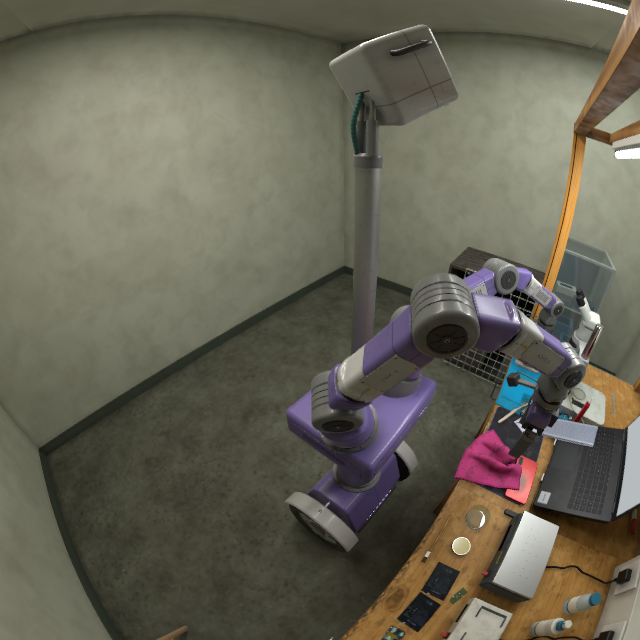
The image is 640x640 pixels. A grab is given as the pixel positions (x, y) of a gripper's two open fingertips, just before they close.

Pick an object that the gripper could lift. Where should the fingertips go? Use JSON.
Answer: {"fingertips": [[578, 613], [596, 589]]}

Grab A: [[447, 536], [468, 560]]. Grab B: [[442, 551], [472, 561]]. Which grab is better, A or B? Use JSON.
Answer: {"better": "A", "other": "slips"}

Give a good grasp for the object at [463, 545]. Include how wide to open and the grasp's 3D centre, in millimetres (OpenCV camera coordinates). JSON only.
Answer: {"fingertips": [[453, 535], [468, 557]], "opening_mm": 72, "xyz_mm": [337, 542, 528]}

